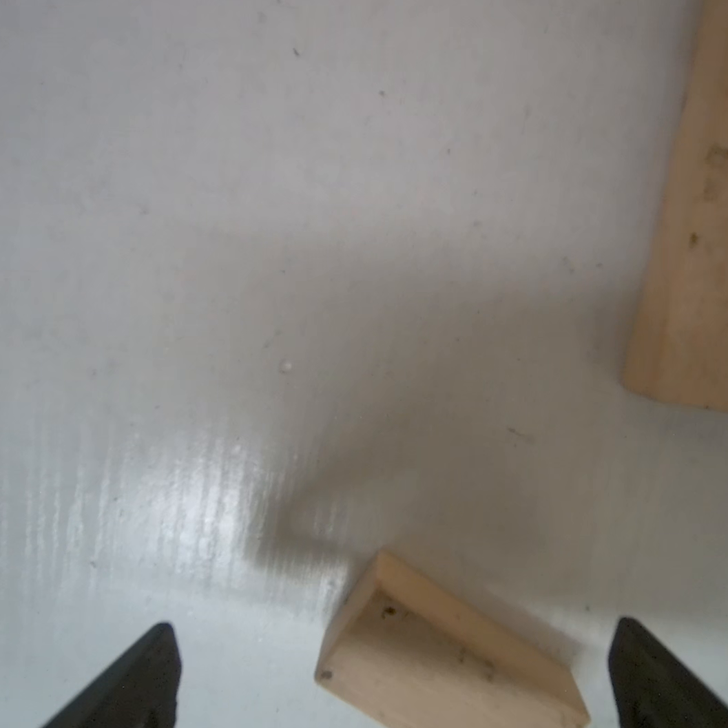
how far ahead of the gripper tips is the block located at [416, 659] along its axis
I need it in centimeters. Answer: About 1.0 cm
